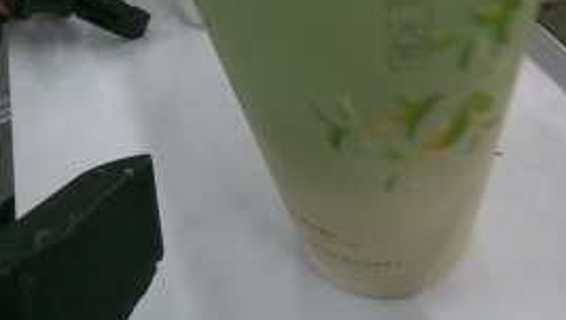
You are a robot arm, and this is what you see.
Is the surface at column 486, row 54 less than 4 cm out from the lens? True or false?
false

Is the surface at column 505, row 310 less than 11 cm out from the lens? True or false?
false

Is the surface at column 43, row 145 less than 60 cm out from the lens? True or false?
true

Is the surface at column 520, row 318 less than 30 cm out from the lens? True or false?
true

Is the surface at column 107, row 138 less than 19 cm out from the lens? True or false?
false

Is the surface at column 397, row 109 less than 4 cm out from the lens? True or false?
false

